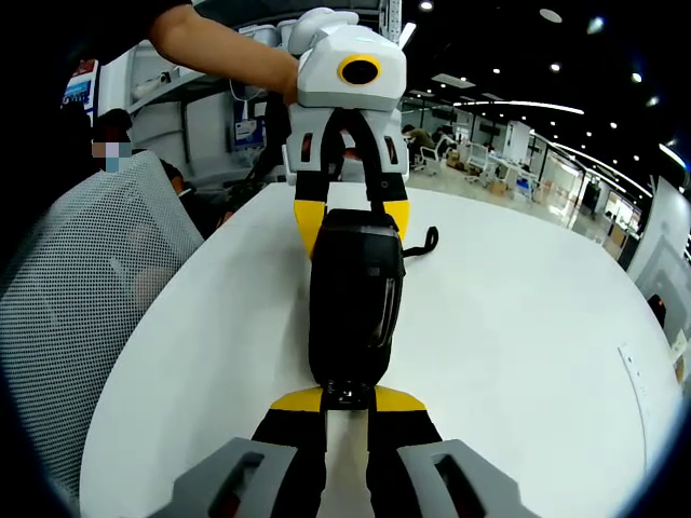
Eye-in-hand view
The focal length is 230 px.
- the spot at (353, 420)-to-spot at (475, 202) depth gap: 14.1 inches.
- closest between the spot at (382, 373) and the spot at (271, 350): The spot at (382, 373).
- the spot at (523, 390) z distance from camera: 4.8 inches.
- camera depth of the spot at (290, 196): 16.1 inches.
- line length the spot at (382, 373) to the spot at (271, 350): 3.2 inches.
